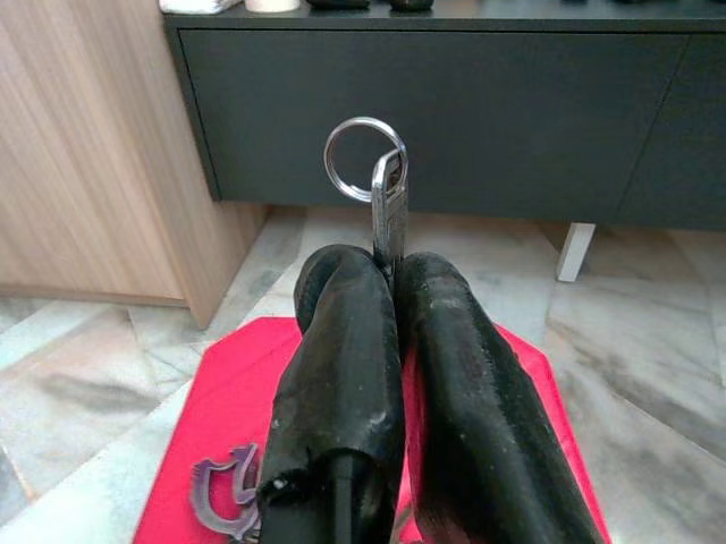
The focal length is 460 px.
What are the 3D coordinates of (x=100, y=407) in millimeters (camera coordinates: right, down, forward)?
(-462, 262, 823)

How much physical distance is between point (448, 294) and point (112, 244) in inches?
34.74

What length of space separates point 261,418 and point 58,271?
79.6 centimetres

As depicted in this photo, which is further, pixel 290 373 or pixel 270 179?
pixel 270 179

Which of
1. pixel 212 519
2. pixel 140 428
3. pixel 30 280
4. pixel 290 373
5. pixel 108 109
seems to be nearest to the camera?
pixel 290 373

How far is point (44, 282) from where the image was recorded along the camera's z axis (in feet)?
3.060

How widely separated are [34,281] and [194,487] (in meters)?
0.880

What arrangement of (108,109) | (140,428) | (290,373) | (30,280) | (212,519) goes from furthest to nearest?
(30,280), (140,428), (108,109), (212,519), (290,373)

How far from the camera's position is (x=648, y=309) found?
950 millimetres

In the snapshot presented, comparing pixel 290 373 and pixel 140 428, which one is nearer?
pixel 290 373

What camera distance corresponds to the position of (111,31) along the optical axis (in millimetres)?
634

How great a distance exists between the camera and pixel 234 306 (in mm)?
1003

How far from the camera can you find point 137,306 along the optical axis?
1011 mm

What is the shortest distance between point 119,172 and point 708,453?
103.3 cm

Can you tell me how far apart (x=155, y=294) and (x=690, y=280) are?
1140 mm

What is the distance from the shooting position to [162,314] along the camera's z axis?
990mm

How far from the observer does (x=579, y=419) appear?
774 millimetres

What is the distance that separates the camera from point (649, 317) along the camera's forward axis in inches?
36.78

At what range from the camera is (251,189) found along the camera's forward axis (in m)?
0.908

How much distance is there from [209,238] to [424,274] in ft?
2.978

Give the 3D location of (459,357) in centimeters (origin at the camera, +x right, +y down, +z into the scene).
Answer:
(1.4, 1.3, 6.1)

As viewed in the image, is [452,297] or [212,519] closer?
[452,297]

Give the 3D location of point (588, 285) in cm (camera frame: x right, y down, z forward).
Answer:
(51.3, 5.2, 101.6)
